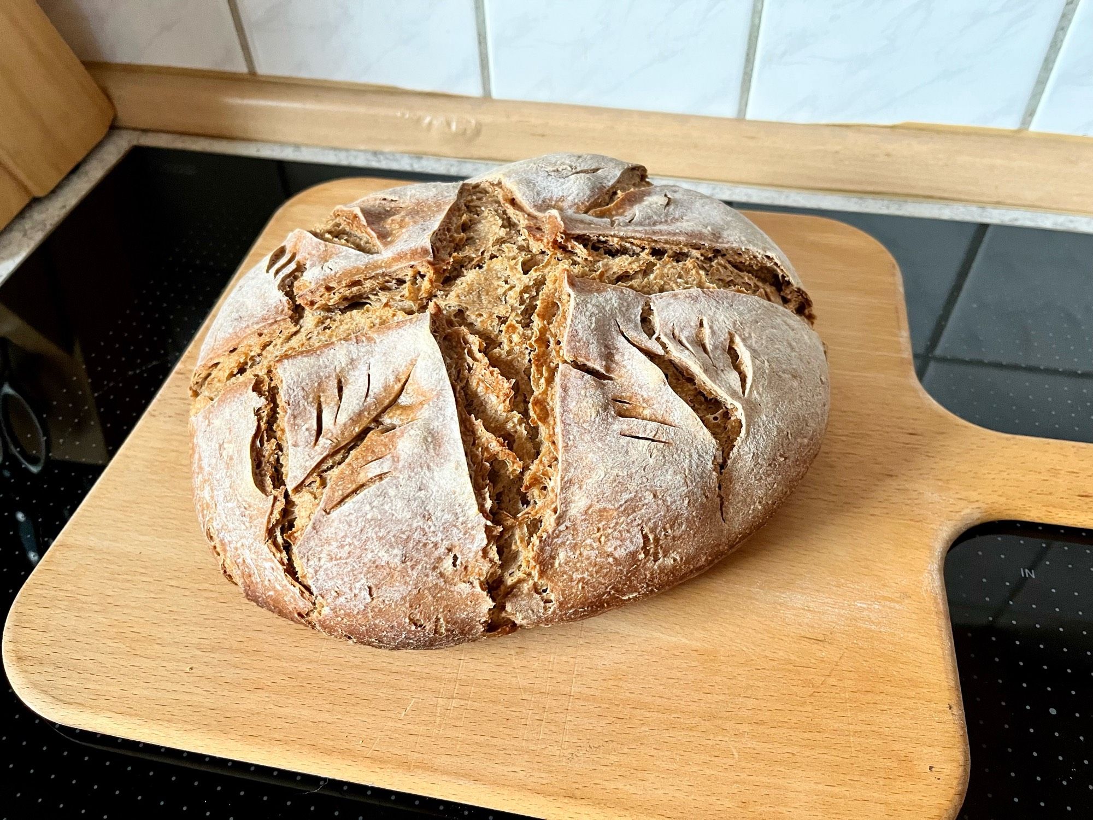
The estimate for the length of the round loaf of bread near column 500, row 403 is 235 millimeters.
